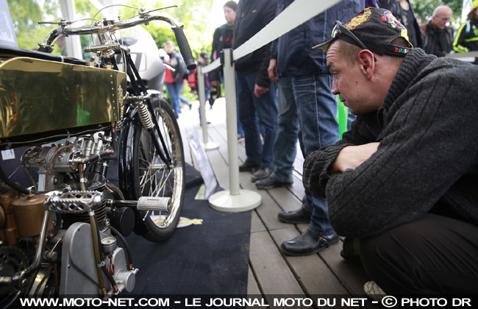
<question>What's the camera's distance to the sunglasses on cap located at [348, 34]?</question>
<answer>around 1.030 m</answer>
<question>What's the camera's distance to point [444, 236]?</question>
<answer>around 0.915 m</answer>
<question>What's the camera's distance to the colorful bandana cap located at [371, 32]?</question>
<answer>around 1.006 m</answer>
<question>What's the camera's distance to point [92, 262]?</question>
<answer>around 1.013 m</answer>
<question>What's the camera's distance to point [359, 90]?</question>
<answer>around 1.056 m</answer>
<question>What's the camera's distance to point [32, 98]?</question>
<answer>around 0.892 m</answer>
